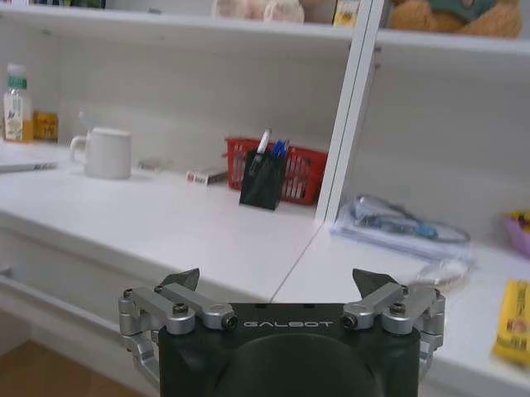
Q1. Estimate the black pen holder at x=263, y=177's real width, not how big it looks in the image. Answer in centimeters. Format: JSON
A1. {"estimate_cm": 7.7}

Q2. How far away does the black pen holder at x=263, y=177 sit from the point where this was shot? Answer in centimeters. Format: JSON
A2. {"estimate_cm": 61.7}

